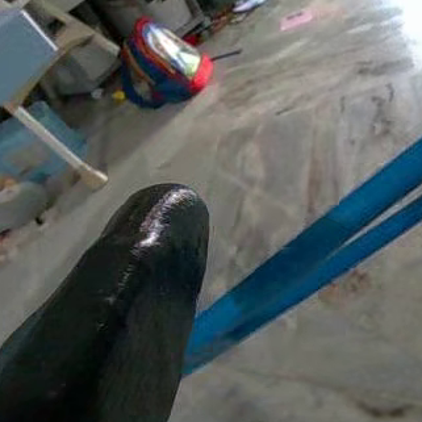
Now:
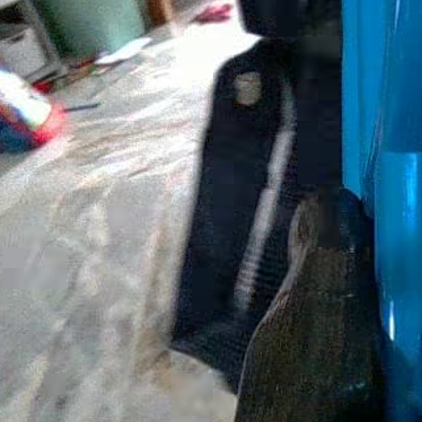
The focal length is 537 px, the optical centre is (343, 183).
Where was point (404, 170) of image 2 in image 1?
moved
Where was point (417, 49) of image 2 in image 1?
moved
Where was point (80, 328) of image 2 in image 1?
[250, 253]
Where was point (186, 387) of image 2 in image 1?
[350, 304]
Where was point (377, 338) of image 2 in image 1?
on the gripper
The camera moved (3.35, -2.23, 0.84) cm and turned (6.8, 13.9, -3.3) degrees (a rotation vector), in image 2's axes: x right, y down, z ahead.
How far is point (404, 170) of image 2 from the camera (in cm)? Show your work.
In image 1: it moved, so can't triangulate
Depth by eye ≈ 7.0 cm
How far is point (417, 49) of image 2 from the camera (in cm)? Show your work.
In image 1: it moved, so can't triangulate
Depth by eye ≈ 6.4 cm
